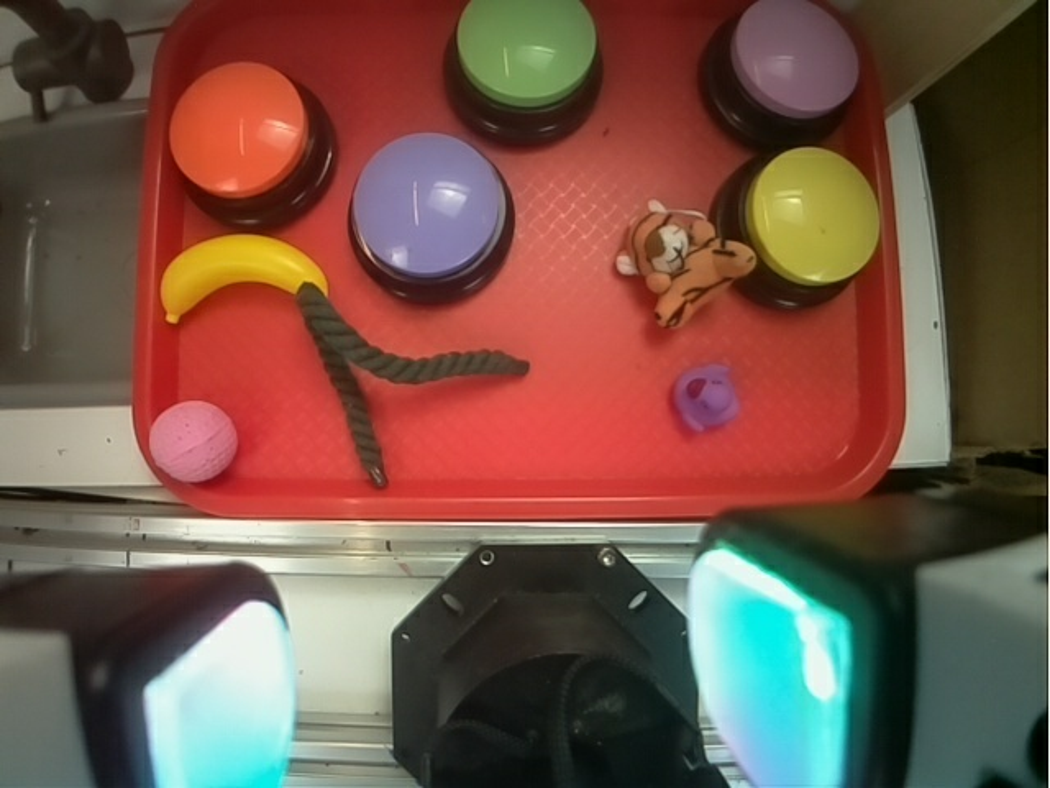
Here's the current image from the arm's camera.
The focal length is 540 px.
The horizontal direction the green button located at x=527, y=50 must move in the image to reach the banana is left.
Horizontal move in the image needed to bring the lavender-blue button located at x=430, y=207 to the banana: left.
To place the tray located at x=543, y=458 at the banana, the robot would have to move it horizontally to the left in the image.
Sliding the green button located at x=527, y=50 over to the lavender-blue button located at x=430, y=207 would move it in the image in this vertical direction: down.
